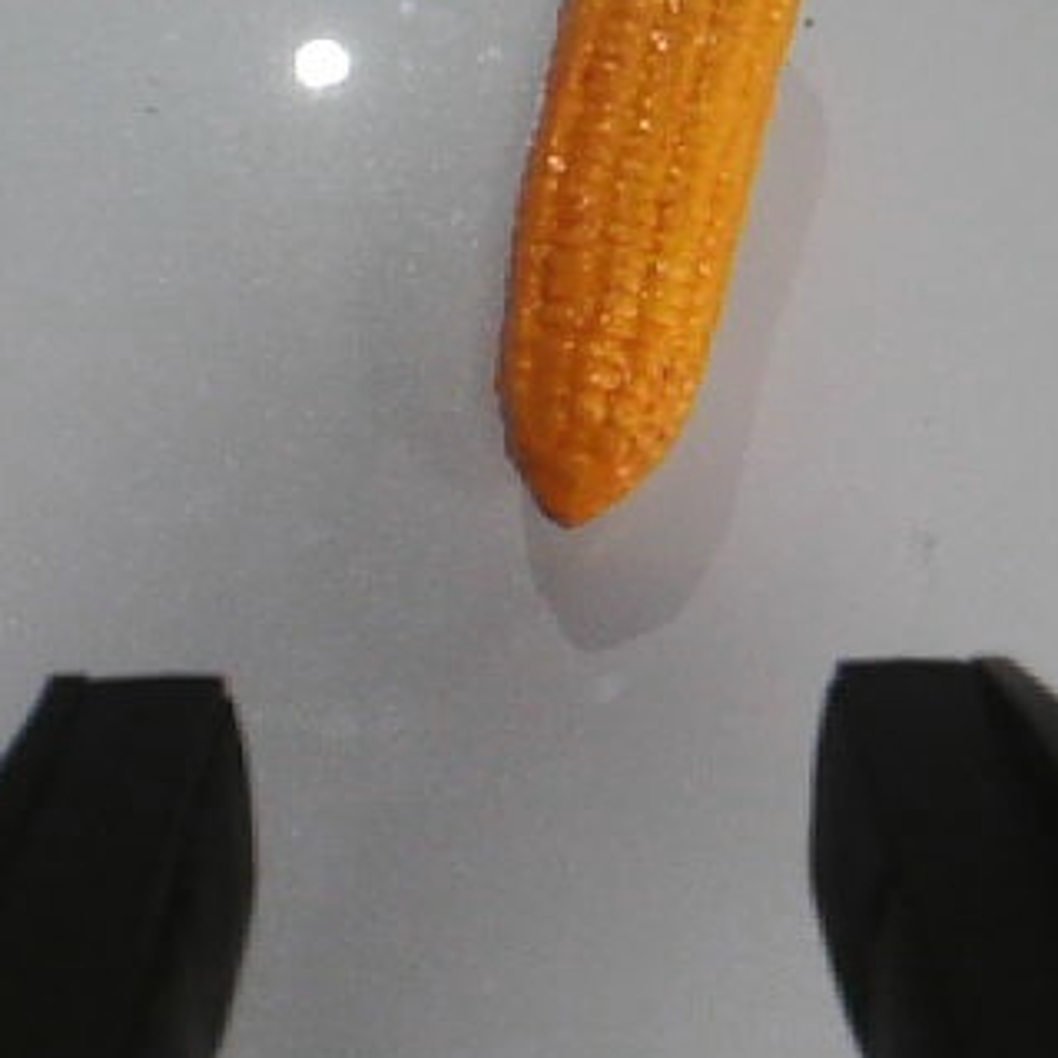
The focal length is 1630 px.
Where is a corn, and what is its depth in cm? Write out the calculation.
Pixel: (678, 18)
Edges: (527, 158), (743, 212)
Size in the image = √((743 − 527)² + (212 − 158)²) = 223 px
Physical size ≈ 4.1 cm
Distance from the camera = focal length × physical size ÷ size in the image = 1630 × 4.1 ÷ 223 = 30.0 cm
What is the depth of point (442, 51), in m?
0.351
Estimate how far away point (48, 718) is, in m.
0.101
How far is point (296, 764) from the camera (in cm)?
29.4
